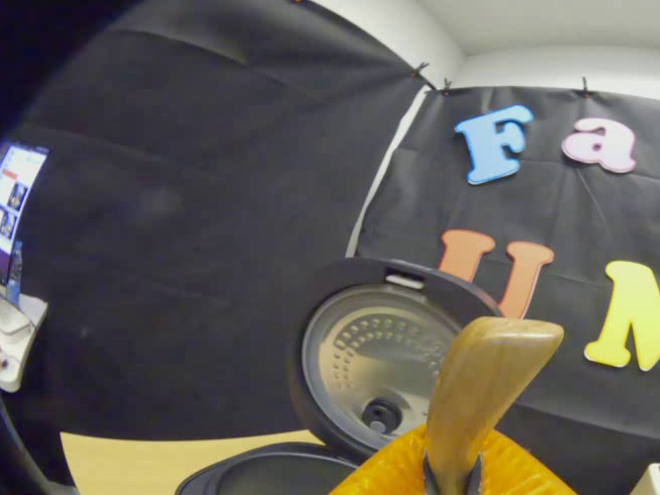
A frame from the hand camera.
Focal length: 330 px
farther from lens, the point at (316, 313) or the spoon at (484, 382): the point at (316, 313)
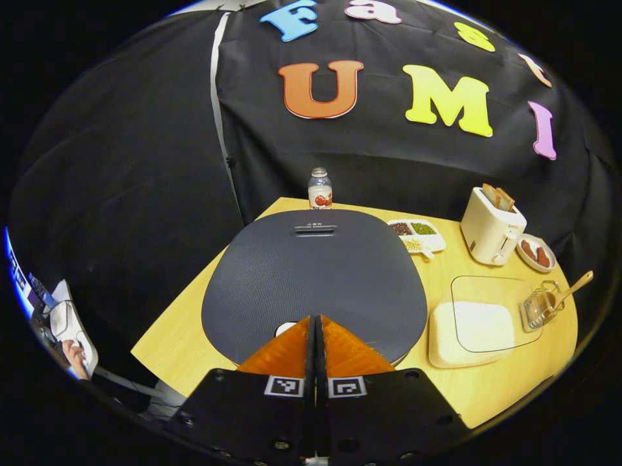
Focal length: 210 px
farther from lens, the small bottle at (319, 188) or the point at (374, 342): the small bottle at (319, 188)
